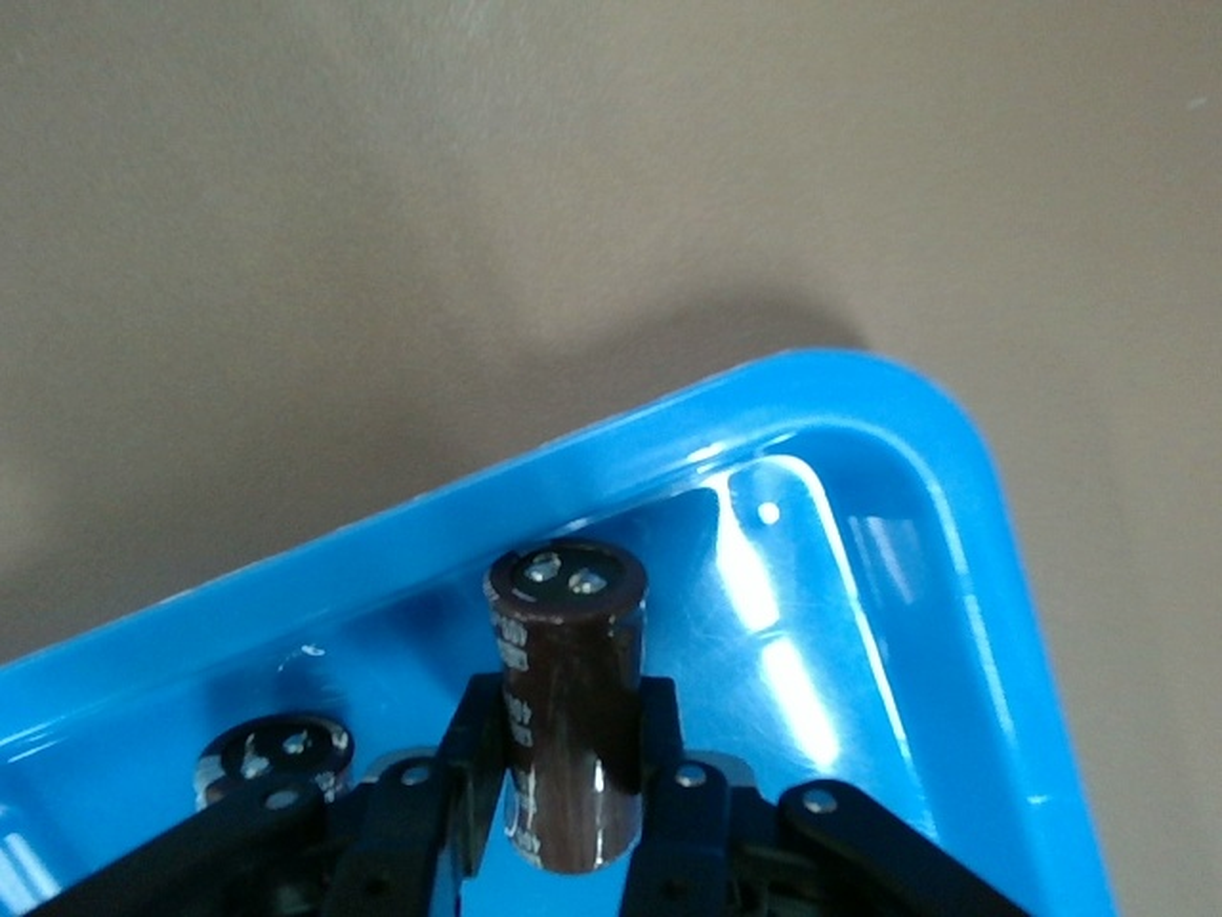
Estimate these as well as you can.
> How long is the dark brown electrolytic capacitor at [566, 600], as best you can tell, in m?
I'd put the dark brown electrolytic capacitor at [566, 600] at 0.067 m.
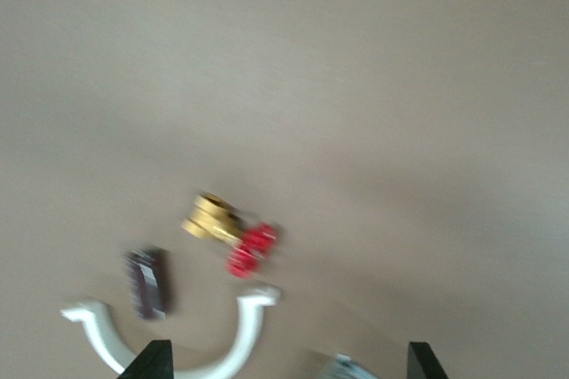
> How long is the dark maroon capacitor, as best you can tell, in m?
I'd put the dark maroon capacitor at 0.064 m.
